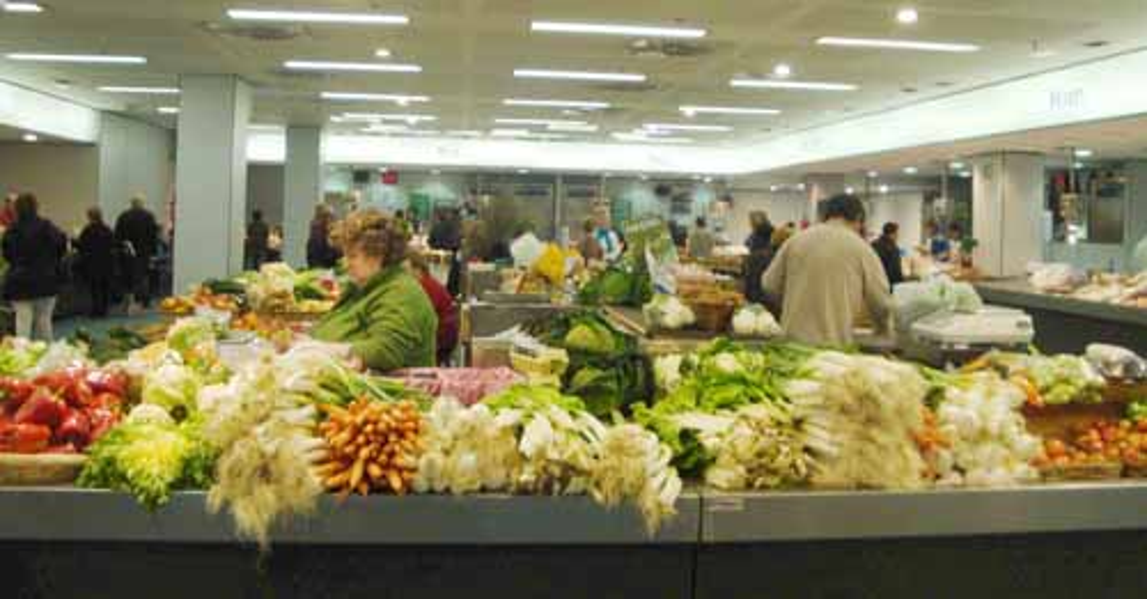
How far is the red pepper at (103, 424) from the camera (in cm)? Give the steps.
Edge pixels: (89, 440), (120, 413)
Actual span: about 11.4 cm
Span in pixels = sqrt((120 - 89)^2 + (440 - 413)^2) = 41 px
Focal length: about 1040 px
Distance from the camera = focal length * actual span / span in pixels = 1040 * 11.4 / 41 = 289.2 cm
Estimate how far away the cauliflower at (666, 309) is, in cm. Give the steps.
Edge pixels: (643, 312), (693, 312)
Actual span: about 26.2 cm
Span in pixels = 693 - 643 = 50 px
Distance from the camera = focal length * actual span / span in pixels = 1040 * 26.2 / 50 = 545.0 cm
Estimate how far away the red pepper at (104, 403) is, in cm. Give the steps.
Edge pixels: (91, 399), (124, 405)
Actual span: about 9.7 cm
Span in pixels = sqrt((124 - 91)^2 + (405 - 399)^2) = 34 px
Distance from the camera = focal length * actual span / span in pixels = 1040 * 9.7 / 34 = 296.7 cm
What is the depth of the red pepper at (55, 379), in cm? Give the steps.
Edge pixels: (35, 384), (72, 377)
Actual span: about 10.8 cm
Span in pixels = sqrt((72 - 35)^2 + (384 - 377)^2) = 38 px
Distance from the camera = focal length * actual span / span in pixels = 1040 * 10.8 / 38 = 295.6 cm
